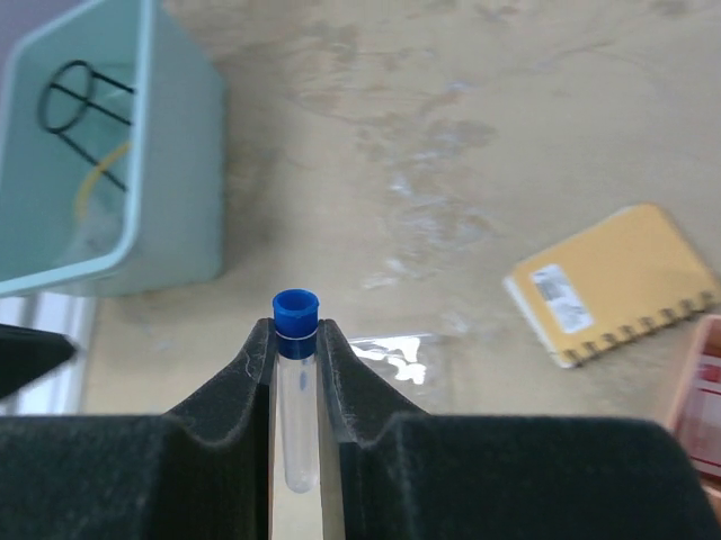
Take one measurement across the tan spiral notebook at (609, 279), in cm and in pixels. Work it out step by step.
Actual size ≈ 8.1 cm
Edge pixels: (584, 230), (639, 336)
Apparent size = √((639 − 584)² + (336 − 230)²) = 119 px
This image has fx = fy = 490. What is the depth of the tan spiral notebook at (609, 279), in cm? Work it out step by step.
Depth = focal length × actual size / apparent size = 490 × 8.1 / 119 = 33.4 cm
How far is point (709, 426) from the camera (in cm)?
28.7
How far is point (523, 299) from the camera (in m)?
0.360
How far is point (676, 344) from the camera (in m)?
0.315
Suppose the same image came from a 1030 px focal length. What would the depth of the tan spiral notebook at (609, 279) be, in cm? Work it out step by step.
Depth = focal length × actual size / apparent size = 1030 × 8.1 / 119 = 70.1 cm
